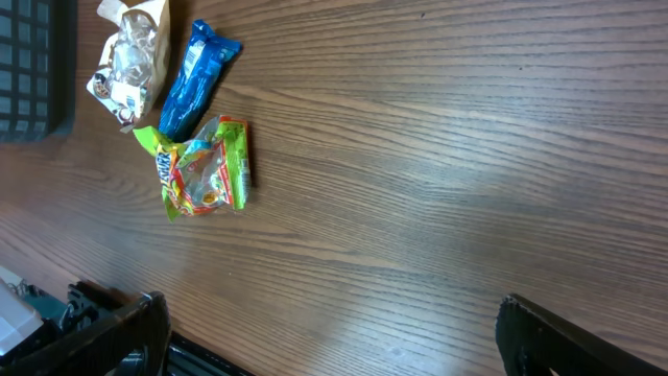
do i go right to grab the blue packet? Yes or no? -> No
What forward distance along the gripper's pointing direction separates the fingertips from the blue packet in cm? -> 35.5
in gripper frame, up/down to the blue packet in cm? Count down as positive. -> -5.2
